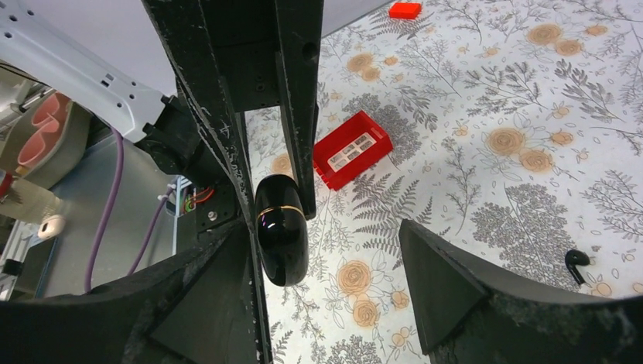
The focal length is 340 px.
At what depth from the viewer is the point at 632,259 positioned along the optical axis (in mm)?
285

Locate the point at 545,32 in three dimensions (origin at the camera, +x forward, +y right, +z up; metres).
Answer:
(0.447, 0.303, 0.202)

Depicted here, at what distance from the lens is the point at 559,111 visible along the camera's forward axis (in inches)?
15.02

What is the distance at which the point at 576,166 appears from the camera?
0.343 metres

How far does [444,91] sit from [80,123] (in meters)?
0.807

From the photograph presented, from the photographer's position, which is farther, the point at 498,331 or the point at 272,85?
the point at 272,85

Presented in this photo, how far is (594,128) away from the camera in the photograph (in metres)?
0.356

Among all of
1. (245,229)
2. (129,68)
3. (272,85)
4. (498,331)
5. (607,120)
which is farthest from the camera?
(129,68)

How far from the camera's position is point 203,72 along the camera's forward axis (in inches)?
5.53

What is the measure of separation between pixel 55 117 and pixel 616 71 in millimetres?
1054

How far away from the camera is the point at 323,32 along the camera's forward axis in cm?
66.7

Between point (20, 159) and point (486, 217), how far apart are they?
963mm

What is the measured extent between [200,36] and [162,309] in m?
0.107

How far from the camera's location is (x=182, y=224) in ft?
1.739

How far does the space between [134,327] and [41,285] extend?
2.393 feet

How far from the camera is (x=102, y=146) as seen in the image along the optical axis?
779mm

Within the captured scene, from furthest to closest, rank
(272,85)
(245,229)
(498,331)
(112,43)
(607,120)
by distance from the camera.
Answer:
(112,43), (607,120), (272,85), (245,229), (498,331)

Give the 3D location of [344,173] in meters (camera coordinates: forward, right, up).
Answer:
(0.433, 0.030, 0.010)

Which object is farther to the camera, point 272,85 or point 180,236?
point 180,236

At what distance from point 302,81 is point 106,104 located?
35.3 centimetres

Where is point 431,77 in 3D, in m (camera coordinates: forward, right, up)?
(0.486, 0.160, 0.153)

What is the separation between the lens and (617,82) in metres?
0.372
